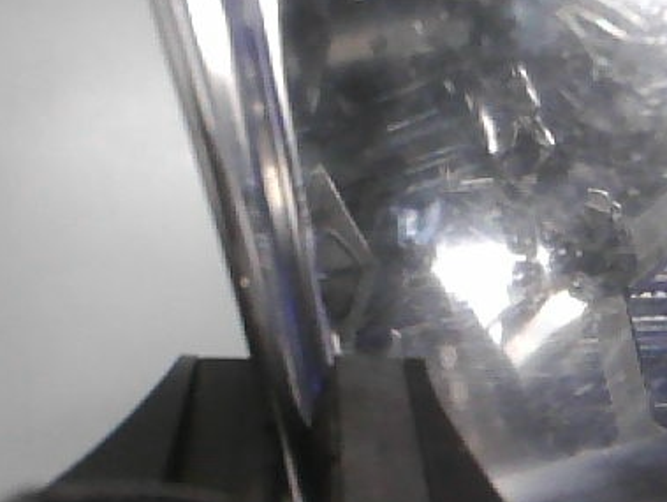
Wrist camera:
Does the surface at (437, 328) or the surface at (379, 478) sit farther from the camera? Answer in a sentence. My answer is the surface at (437, 328).
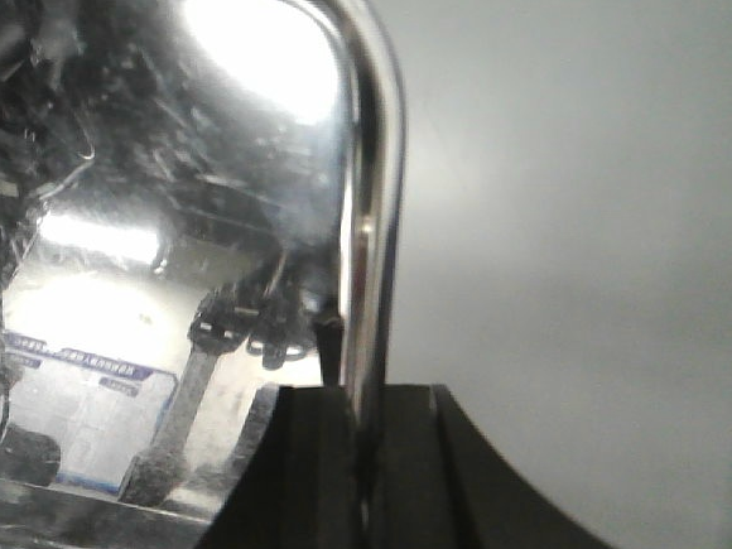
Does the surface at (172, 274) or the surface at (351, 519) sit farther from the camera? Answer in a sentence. My answer is the surface at (172, 274).
